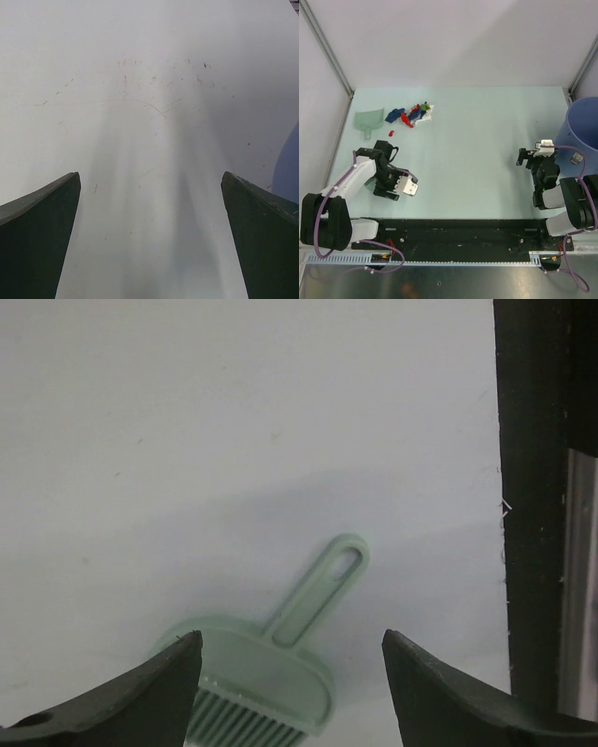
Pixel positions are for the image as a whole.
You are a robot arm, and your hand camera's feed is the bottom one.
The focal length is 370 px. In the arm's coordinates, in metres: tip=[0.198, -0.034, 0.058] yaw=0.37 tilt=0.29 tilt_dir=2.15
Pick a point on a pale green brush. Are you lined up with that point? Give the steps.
Pale green brush: pixel (266, 668)
Where the gripper would land: (304, 503)
Error right in the image ~ -0.026 m
Error up in the image ~ -0.123 m
Image right, in the arm's axes = (cos(yaw), sin(yaw)) = (cos(0.37), sin(0.37)) = (0.932, 0.362)
Image up, in the arm's axes = (-sin(yaw), cos(yaw)) = (-0.362, 0.932)
Move = error right * image right + error up * image up = -0.026 * (0.932, 0.362) + (-0.123) * (-0.362, 0.932) = (0.020, -0.124) m
Target = tip + move = (0.198, -0.034) + (0.020, -0.124) = (0.218, -0.158) m
Length of the move = sqrt(0.020**2 + (-0.124)**2) = 0.126 m
Lined up (within 0.02 m)? 0.126 >= 0.02, so no
